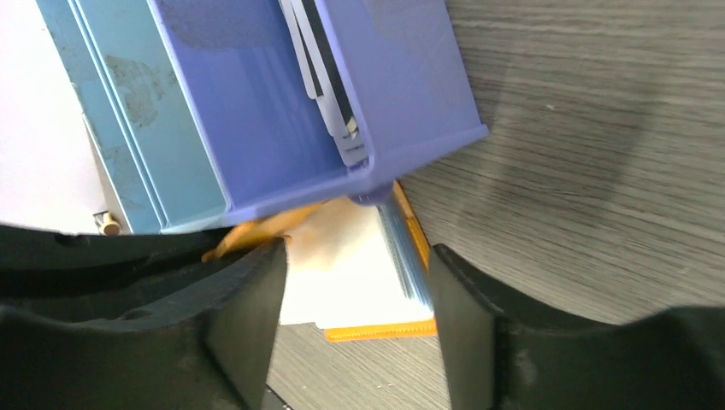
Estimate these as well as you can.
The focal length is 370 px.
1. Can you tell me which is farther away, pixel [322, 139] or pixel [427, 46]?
pixel [322, 139]
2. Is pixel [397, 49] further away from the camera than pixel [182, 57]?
no
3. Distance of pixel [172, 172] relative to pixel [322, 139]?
3.6 inches
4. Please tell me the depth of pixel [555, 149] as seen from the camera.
4.9 inches
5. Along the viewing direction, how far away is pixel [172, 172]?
7.8 inches
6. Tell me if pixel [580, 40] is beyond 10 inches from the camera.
no
